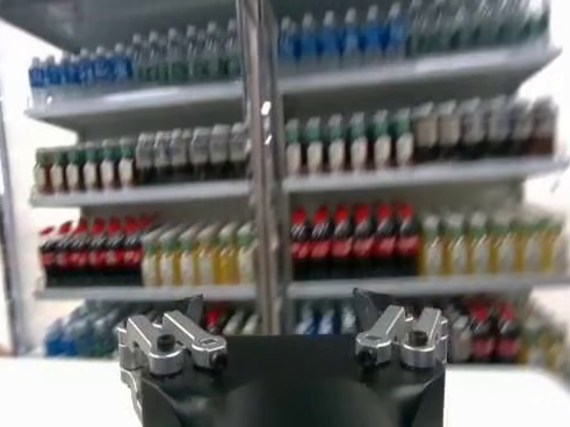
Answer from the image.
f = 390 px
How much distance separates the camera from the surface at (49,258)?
The surface at (49,258) sits about 1.43 meters away.
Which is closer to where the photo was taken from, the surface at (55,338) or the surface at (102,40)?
The surface at (55,338) is closest.
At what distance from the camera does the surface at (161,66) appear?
The surface at (161,66) sits about 1.37 meters away.
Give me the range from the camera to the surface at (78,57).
1.42 meters from the camera.
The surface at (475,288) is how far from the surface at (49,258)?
Approximately 1.51 meters.
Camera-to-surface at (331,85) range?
I'd say 1.30 meters.
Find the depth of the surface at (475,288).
Roughly 1.23 meters from the viewpoint.
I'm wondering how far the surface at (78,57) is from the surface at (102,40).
About 0.31 meters, straight-line.
